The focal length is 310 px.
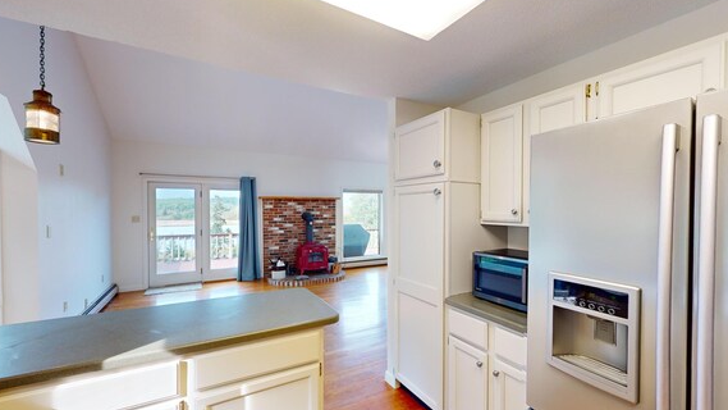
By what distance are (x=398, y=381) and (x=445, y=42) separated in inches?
93.1

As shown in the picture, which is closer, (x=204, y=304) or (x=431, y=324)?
(x=204, y=304)

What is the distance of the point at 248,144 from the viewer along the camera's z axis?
5943 millimetres

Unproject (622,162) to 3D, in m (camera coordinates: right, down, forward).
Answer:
(0.84, -0.14, 1.00)

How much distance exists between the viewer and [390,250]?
8.09 ft

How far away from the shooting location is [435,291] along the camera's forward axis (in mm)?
2019

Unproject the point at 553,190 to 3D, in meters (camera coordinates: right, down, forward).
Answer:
(0.74, -0.06, 1.21)

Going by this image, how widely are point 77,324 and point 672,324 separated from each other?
6.93 ft

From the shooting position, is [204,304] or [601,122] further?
[204,304]

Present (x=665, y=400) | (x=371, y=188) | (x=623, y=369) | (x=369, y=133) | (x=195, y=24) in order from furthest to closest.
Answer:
(x=371, y=188), (x=369, y=133), (x=195, y=24), (x=623, y=369), (x=665, y=400)

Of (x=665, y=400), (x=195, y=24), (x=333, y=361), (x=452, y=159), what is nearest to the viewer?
(x=665, y=400)

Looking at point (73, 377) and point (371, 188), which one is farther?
point (371, 188)

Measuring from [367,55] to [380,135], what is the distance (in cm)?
426

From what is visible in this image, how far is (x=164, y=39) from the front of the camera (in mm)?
1664

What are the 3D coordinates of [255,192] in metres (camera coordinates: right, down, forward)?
(-2.13, -0.23, 6.19)

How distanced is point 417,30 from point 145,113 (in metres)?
5.04

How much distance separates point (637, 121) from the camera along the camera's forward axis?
0.96 m

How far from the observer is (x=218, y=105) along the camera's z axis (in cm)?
484

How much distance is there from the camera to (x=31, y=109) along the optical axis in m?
1.56

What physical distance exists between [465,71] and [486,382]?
184cm

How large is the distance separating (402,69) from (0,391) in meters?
2.17

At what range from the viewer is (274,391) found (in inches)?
50.9

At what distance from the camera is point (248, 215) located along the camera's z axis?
5973 mm
